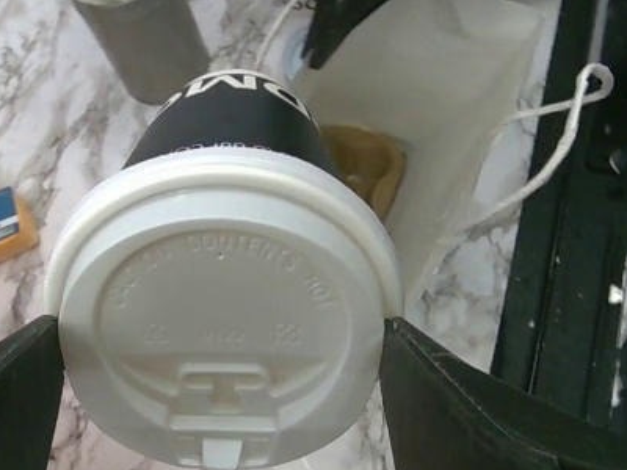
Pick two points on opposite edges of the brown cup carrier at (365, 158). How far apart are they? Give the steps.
True size: about 8.1 cm
Edge pixels: (334, 126), (395, 189)
Size in the image = sqrt((395 - 334)^2 + (189 - 126)^2) = 88 px
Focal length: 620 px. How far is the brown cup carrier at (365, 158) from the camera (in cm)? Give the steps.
Depth = focal length * true size / size in the image = 620 * 8.1 / 88 = 57.1 cm
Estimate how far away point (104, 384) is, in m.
0.148
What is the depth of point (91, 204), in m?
0.136
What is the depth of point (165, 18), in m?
0.592
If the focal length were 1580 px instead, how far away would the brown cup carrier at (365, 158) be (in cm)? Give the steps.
Depth = focal length * true size / size in the image = 1580 * 8.1 / 88 = 145.4 cm
